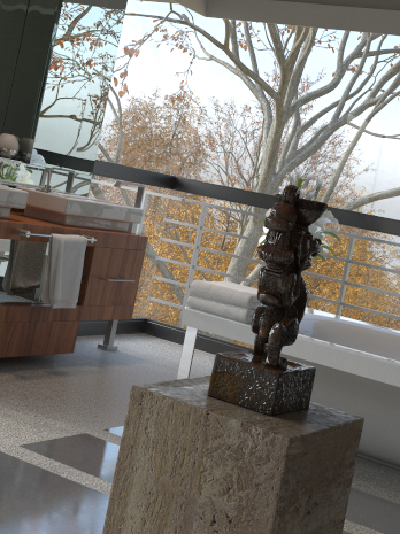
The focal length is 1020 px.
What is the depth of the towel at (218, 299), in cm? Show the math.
Edge pixels: (189, 288), (259, 305)
True span: about 32.5 cm
Span in the image = sqrt((259 - 189)^2 + (305 - 288)^2) = 72 px
Depth = focal length * true span / span in the image = 1020 * 32.5 / 72 = 460.4 cm
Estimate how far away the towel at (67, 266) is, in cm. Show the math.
Edge pixels: (69, 234), (57, 308)
True span: about 37.2 cm
Span in the image = sqrt((69 - 57)^2 + (308 - 234)^2) = 75 px
Depth = focal length * true span / span in the image = 1020 * 37.2 / 75 = 505.9 cm
